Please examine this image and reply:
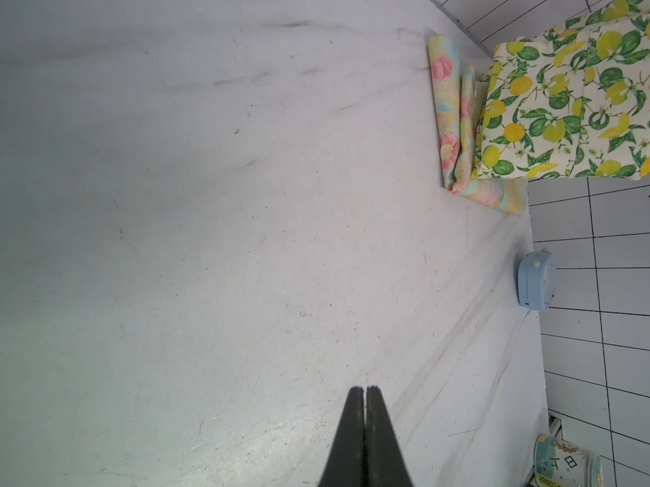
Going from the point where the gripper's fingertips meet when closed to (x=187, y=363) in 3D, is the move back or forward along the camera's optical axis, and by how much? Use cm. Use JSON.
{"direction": "forward", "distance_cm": 8.2}

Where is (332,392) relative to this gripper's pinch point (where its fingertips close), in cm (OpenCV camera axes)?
(-0.3, 6.6, 13.7)

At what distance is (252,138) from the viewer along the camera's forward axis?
0.205m

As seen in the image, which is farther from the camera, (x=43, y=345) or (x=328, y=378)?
(x=328, y=378)

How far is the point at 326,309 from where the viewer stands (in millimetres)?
232

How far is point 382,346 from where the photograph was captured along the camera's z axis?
0.868 ft

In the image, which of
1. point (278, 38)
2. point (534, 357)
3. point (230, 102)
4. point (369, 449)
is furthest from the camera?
point (534, 357)

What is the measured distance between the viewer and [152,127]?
17.2 centimetres

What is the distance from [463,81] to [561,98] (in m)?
0.116

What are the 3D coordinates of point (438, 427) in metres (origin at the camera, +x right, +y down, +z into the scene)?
(0.136, 0.204, 0.310)

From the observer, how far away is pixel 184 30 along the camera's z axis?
0.184 m

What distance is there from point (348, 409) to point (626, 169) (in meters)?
0.387

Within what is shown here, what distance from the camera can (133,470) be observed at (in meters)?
0.160

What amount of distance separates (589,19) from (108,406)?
58.7 cm

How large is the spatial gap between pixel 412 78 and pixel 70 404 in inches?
15.01

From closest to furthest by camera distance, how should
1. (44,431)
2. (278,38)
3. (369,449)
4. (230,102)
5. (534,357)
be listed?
(369,449) < (44,431) < (230,102) < (278,38) < (534,357)

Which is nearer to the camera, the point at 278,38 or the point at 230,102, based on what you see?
the point at 230,102

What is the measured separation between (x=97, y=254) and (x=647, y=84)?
1.596ft

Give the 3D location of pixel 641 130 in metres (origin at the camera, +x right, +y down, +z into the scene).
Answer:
(0.332, -0.112, 0.248)

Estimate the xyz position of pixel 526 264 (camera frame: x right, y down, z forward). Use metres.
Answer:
(0.351, 0.034, 0.436)

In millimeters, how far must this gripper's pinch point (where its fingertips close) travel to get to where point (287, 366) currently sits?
128

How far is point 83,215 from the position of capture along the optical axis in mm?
155

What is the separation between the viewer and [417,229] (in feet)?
1.005

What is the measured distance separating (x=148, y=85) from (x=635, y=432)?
33.11 inches

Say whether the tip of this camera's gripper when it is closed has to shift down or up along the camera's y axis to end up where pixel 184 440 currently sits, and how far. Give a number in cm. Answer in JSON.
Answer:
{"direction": "down", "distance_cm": 5.7}

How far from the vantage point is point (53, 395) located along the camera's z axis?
0.146 meters
